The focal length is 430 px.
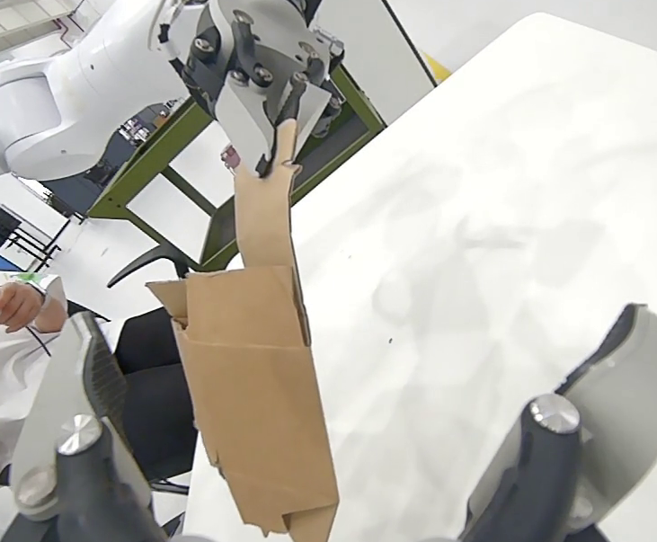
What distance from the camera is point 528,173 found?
0.37 meters

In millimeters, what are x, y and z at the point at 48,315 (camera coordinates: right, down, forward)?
(-556, 85, 845)

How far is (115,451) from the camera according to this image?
0.255ft

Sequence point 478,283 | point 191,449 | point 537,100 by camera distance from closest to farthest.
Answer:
point 478,283 → point 537,100 → point 191,449

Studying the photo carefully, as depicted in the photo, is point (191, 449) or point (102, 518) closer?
point (102, 518)

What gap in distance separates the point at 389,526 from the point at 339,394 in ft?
0.41

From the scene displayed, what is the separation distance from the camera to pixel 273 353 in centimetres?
18.8

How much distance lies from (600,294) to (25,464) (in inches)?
11.88

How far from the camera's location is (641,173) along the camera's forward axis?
295 millimetres

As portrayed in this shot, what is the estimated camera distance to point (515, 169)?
0.39 metres

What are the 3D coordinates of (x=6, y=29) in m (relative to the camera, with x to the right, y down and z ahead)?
(-3.574, -2.694, 4.618)

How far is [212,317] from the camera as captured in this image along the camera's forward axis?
197mm

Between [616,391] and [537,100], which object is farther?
[537,100]

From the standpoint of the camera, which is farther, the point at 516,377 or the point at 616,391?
the point at 516,377

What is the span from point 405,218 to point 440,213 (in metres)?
0.05

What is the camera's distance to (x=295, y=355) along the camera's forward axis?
0.609ft

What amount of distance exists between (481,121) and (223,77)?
340 mm

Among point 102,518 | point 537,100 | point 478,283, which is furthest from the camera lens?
point 537,100

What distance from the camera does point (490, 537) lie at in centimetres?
6.2

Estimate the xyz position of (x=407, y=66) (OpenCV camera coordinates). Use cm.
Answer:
(24.3, -63.3, 129.7)

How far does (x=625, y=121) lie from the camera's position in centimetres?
33.0

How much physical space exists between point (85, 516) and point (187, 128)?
3.250 ft

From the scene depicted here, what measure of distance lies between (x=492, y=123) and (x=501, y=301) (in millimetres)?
225
